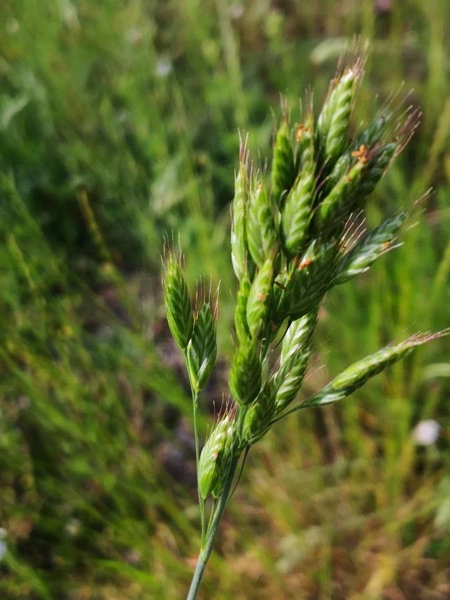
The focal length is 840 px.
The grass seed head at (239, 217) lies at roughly 13.6 cm from the camera.
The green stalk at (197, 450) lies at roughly 13.1 cm from the camera.
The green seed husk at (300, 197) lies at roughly 13.0 cm from the camera.
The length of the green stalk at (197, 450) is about 3.0 cm.
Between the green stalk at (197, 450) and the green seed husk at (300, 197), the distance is 4.2 cm.
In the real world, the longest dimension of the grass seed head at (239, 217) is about 2.2 cm.
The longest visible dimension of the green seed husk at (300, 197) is 2.2 cm.
